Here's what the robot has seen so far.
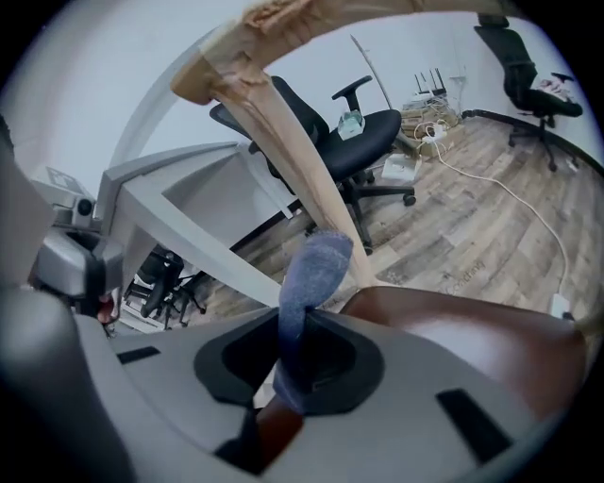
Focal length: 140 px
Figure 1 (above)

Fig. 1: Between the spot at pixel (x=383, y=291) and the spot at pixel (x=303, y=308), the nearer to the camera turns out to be the spot at pixel (x=303, y=308).
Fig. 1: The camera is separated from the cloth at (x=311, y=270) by 9.3 cm.
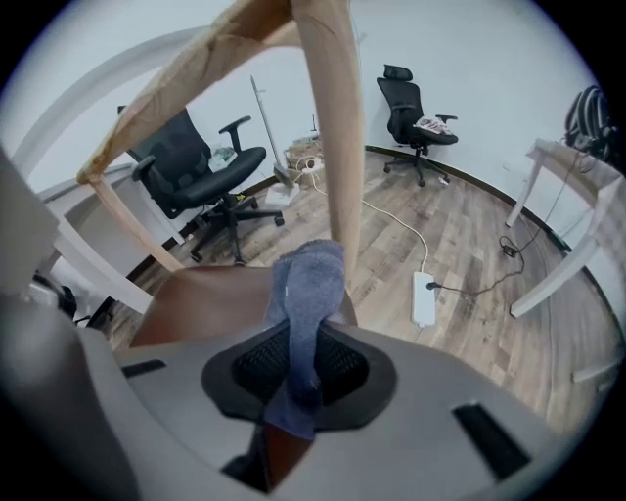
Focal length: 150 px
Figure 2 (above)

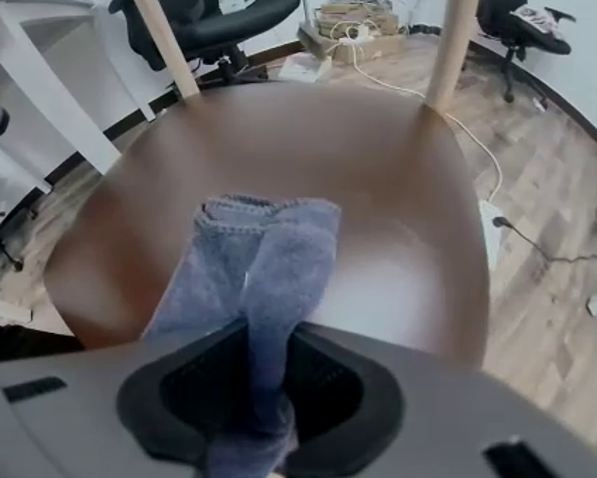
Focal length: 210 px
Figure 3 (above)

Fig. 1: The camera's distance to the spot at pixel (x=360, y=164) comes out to 36.8 cm.
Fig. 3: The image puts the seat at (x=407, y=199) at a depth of 15.3 cm.
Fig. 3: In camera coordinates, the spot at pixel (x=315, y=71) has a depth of 97.7 cm.
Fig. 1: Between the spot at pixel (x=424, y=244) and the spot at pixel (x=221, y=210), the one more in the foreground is the spot at pixel (x=424, y=244).
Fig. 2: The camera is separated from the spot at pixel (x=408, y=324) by 46.0 cm.
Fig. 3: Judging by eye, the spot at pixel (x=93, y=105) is 72.6 cm from the camera.
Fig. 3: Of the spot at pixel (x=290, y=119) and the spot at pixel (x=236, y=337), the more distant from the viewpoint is the spot at pixel (x=290, y=119).
